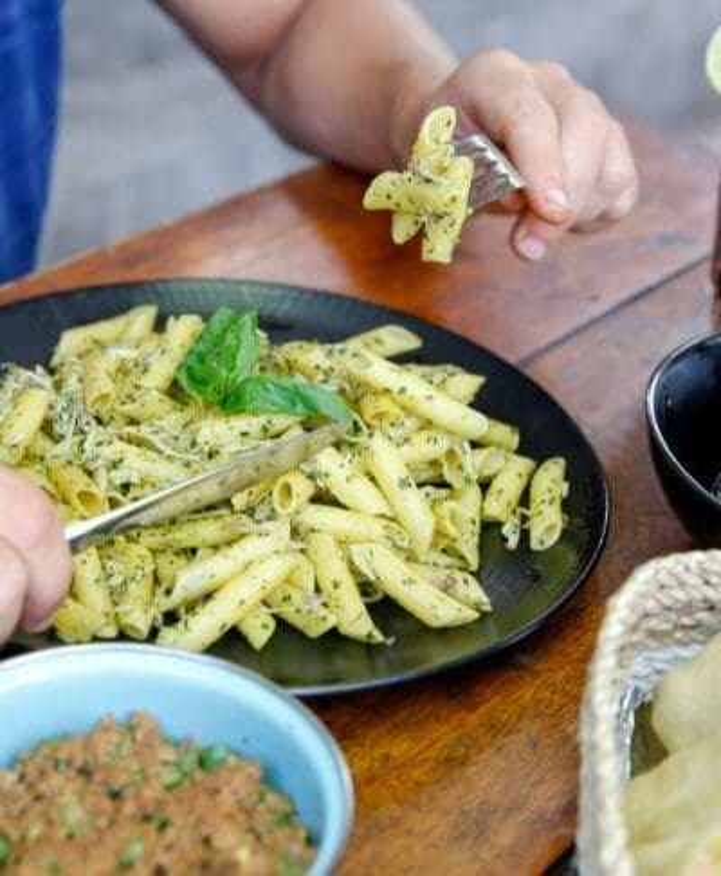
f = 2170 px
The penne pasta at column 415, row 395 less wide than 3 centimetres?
Yep
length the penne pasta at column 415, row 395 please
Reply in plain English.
My estimate is 5.8 centimetres.
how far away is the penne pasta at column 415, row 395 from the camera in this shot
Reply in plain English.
The penne pasta at column 415, row 395 sits about 78.3 centimetres away.
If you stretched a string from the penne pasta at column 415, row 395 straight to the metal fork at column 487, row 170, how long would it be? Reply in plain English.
My estimate is 9.0 centimetres.
